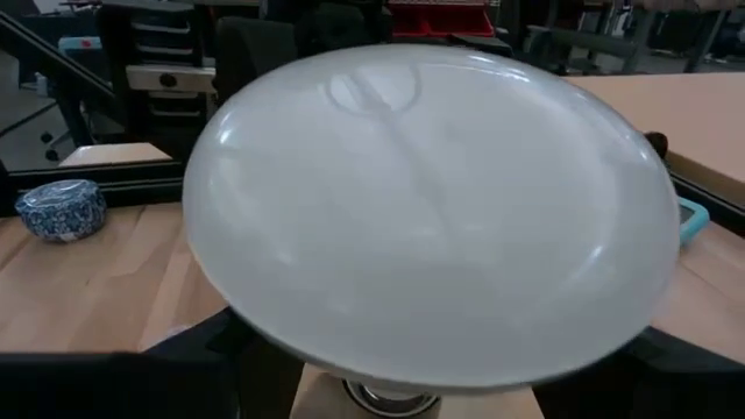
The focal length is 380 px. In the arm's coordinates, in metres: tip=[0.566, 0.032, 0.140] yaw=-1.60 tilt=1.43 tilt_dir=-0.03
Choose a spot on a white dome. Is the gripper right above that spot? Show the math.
White dome: pixel (431, 205)
Where the gripper would land: (412, 274)
Error right in the picture ≈ 0.000 m
Error up in the picture ≈ -0.027 m (measured in the arm's xy plane; from this camera angle, the point appears above the landing spot)
Picture right, in the arm's axes = (cos(yaw), sin(yaw)) = (cos(-1.60), sin(-1.60)) = (-0.029, -1.000)
Picture up, in the arm's axes = (-sin(yaw), cos(yaw)) = (1.000, -0.029)
Move = error right · picture right + error up · picture up = 0.000 · (-0.029, -1.000) + (-0.027) · (1.000, -0.029) = (-0.027, 0.001) m
Goal = tip + move = (0.566, 0.032) + (-0.027, 0.001) = (0.539, 0.033) m
Length of the move = √((-0.027)² + 0.001²) = 0.027 m
Lined up (within 0.02 m)? 0.027 ≥ 0.02, so no
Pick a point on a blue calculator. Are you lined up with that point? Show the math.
Blue calculator: pixel (694, 214)
Where the gripper would land: (412, 274)
Error right in the picture ≈ 0.281 m
Error up in the picture ≈ 0.215 m
Picture right, in the arm's axes = (cos(yaw), sin(yaw)) = (cos(-1.60), sin(-1.60)) = (-0.029, -1.000)
Picture up, in the arm's axes = (-sin(yaw), cos(yaw)) = (1.000, -0.029)
Move = error right · picture right + error up · picture up = 0.281 · (-0.029, -1.000) + 0.215 · (1.000, -0.029) = (0.207, -0.287) m
Goal = tip + move = (0.566, 0.032) + (0.207, -0.287) = (0.773, -0.255) m
Length of the move = √(0.207² + (-0.287)²) = 0.354 m
Lined up (within 0.02 m)? 0.354 ≥ 0.02, so no
